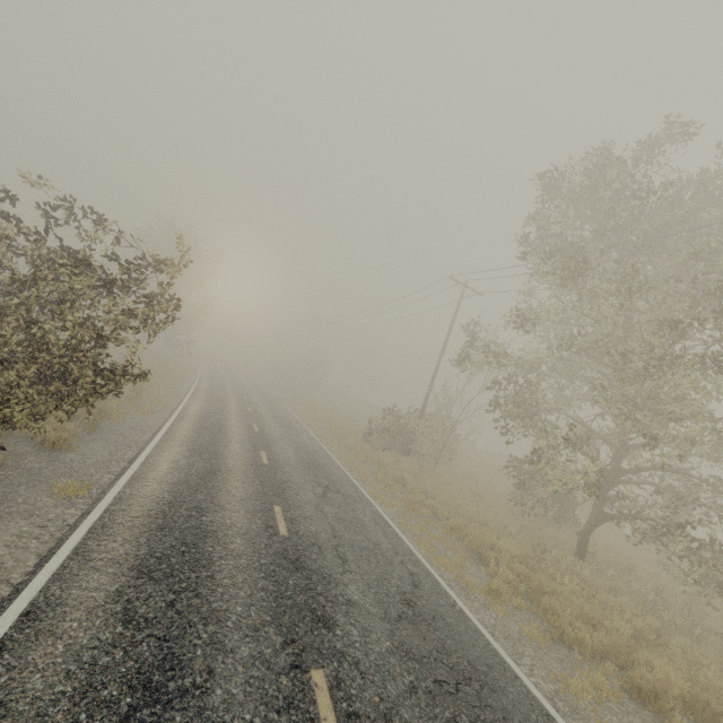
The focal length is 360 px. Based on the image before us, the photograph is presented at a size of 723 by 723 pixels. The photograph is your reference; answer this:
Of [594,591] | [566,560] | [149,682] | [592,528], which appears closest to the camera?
[149,682]

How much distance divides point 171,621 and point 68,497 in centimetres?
443

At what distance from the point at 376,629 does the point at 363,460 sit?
44.1ft

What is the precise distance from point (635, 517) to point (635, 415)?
5.34 metres

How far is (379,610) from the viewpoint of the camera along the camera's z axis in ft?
20.7

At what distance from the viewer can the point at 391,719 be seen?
4.29 m

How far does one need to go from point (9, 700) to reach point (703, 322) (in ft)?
40.0

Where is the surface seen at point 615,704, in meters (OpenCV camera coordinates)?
(4.31, 5.83, 6.14)

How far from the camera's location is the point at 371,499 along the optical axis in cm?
1258

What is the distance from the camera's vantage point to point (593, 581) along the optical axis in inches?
454

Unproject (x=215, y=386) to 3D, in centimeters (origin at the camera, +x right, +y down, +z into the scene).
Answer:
(-1162, 202, 2872)

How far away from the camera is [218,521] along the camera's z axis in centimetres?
772

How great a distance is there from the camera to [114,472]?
29.8ft

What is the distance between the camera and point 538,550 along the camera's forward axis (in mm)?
11359

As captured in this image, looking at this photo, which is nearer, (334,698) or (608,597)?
(334,698)

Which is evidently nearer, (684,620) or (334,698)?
(334,698)

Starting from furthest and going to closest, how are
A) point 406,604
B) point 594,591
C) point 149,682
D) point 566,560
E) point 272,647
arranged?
point 566,560 > point 594,591 > point 406,604 > point 272,647 > point 149,682

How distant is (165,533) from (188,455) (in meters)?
4.87

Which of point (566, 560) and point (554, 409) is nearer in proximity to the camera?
point (566, 560)

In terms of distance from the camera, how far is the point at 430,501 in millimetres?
14289

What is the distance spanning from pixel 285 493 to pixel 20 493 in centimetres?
572

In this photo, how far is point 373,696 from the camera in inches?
178
